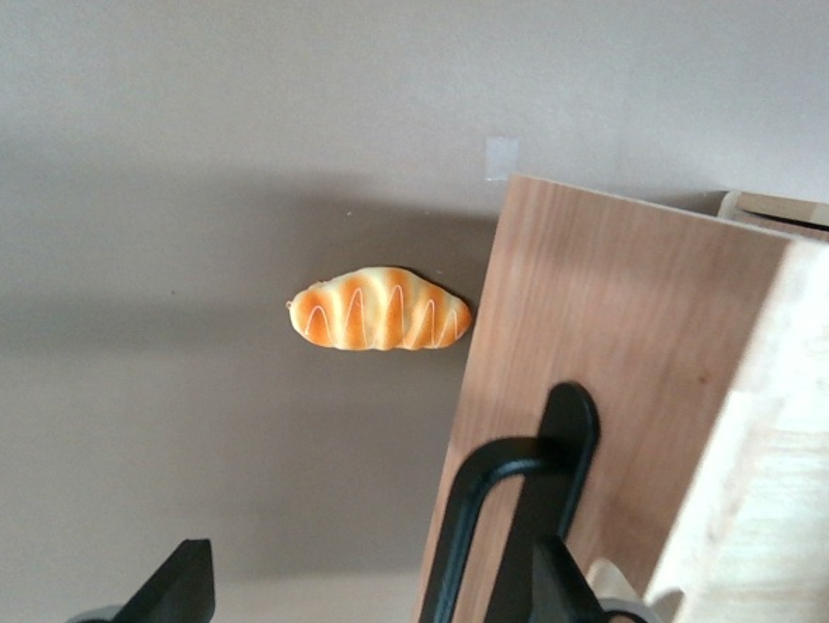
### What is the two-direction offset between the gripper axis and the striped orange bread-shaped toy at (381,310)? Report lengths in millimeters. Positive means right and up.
[-7, 40]

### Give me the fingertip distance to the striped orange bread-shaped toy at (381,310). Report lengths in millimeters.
234

